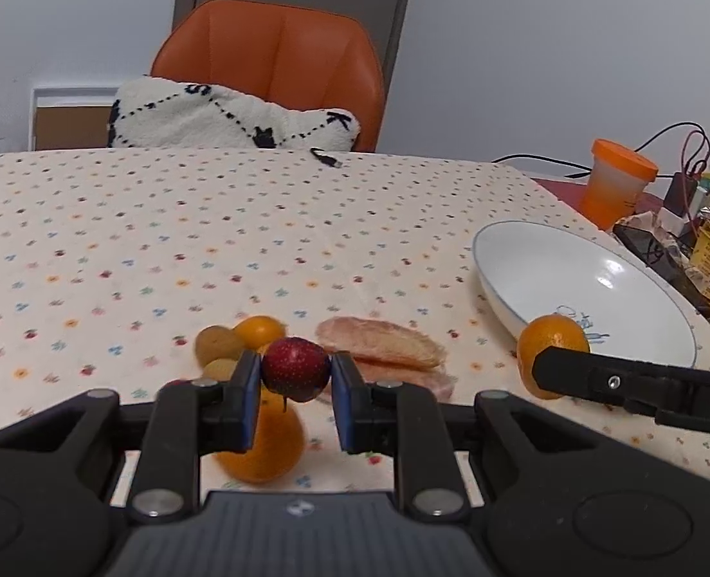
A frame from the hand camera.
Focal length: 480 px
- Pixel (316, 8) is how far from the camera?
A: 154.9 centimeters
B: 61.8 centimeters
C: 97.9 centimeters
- A
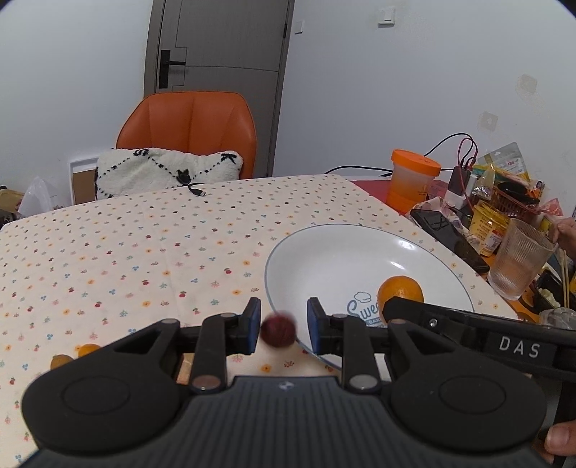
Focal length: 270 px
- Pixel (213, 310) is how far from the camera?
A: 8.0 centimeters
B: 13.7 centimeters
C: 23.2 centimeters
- C
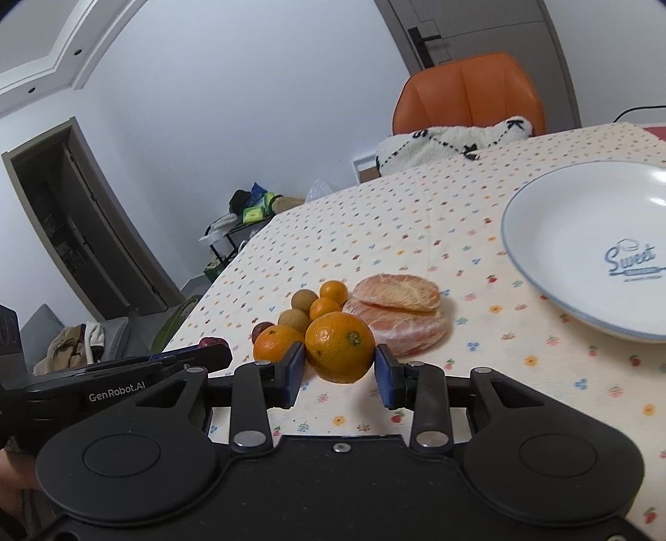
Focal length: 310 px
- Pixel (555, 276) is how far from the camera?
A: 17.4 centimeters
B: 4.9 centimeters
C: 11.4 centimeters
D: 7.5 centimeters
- A
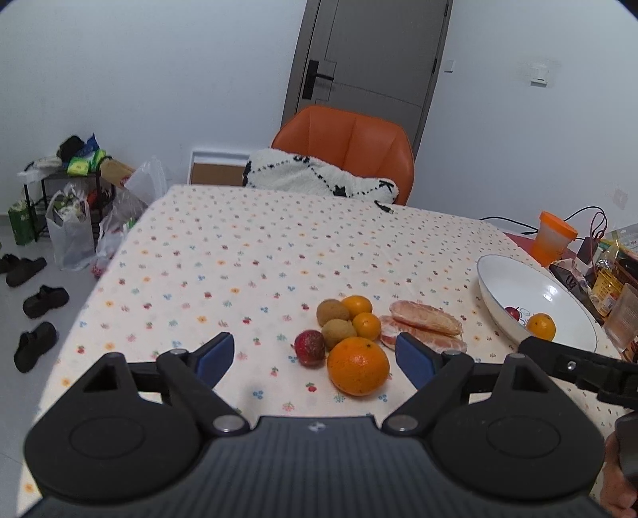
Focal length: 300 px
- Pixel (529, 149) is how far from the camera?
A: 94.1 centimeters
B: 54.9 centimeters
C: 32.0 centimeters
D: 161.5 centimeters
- A
